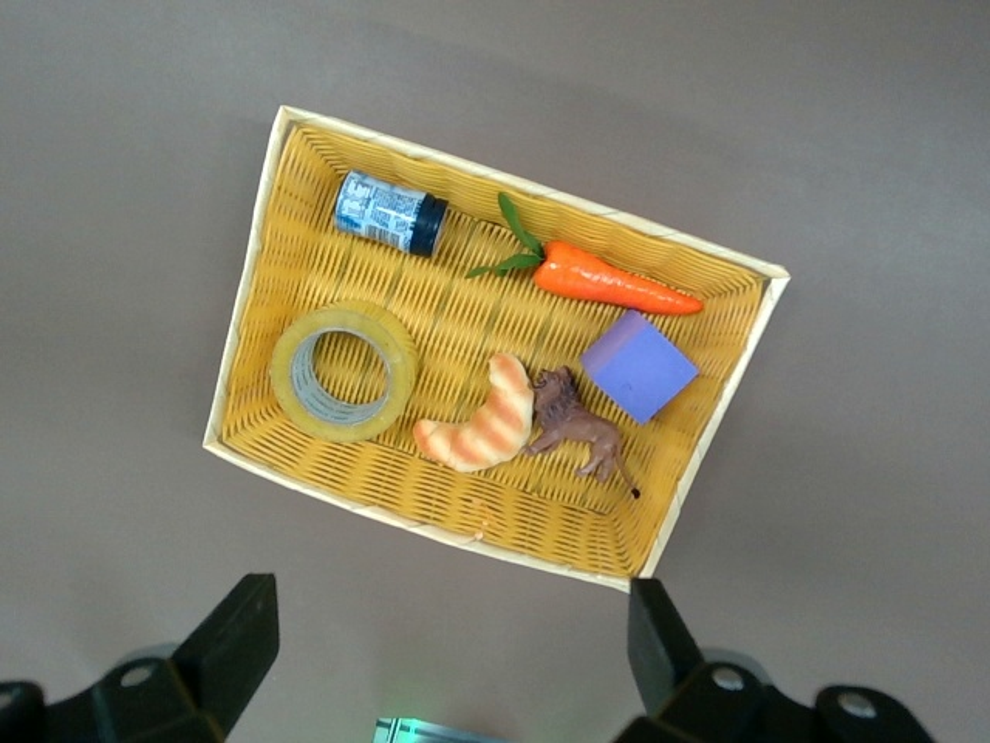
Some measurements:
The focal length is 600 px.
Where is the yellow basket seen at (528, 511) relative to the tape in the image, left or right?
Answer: right
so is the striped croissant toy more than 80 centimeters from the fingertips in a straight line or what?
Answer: no
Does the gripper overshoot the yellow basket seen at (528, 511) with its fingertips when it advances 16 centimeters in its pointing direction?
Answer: no
